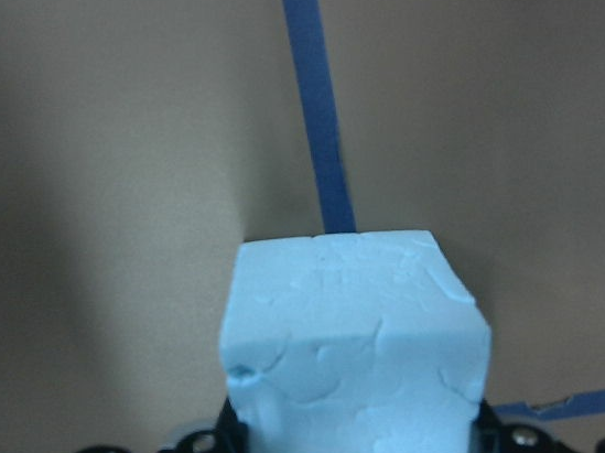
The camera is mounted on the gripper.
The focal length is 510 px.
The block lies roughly 6.2 cm from the fingertips.
